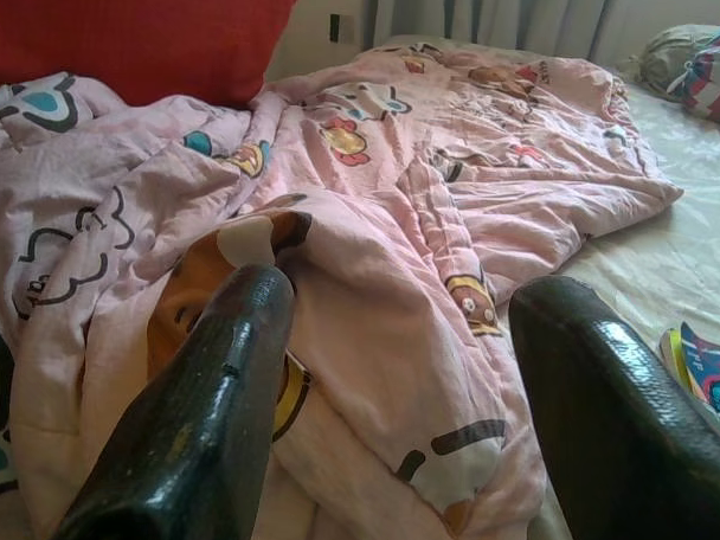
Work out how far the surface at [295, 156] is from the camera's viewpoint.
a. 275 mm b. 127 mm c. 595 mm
c
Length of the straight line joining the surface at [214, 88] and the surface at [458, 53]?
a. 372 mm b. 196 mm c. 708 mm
c
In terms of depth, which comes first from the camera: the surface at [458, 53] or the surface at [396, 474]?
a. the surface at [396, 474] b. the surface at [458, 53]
a
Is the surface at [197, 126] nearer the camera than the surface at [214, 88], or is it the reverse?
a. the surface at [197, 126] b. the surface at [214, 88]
a
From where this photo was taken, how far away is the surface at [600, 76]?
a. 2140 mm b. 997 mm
b
